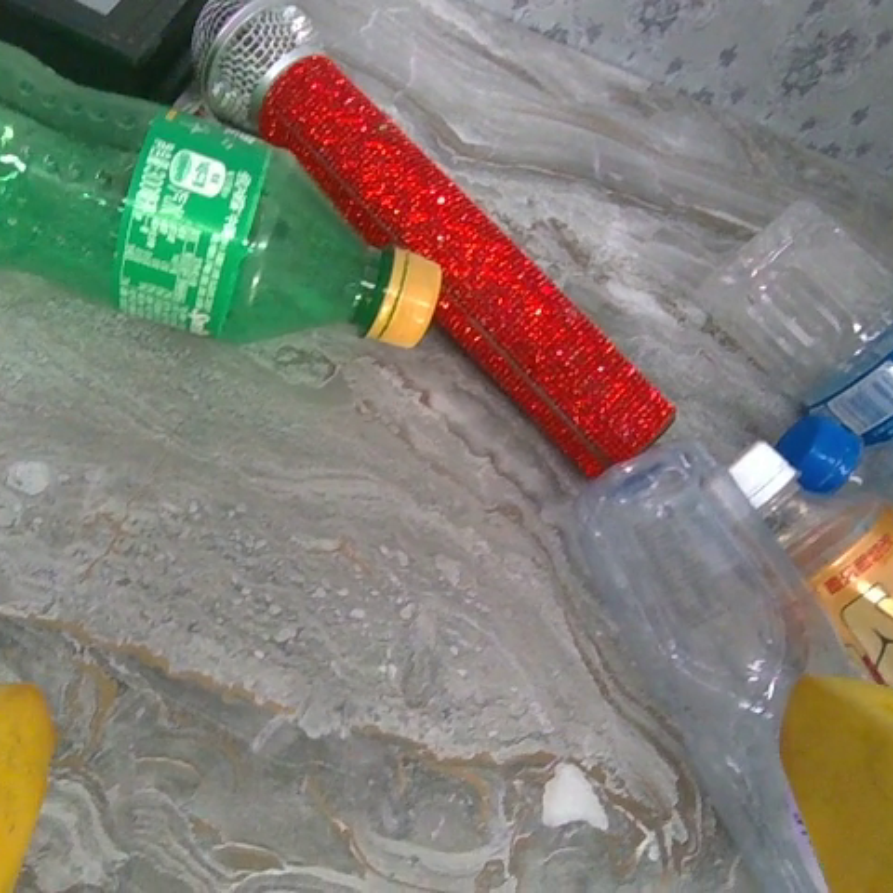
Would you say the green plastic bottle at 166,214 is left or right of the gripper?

left

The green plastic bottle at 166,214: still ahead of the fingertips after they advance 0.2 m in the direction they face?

no

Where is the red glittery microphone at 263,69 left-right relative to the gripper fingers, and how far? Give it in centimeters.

left by 5.4 cm

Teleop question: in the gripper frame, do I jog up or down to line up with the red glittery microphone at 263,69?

up

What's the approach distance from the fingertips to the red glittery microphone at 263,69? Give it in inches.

8.8 in

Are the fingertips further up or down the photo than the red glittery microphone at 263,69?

down

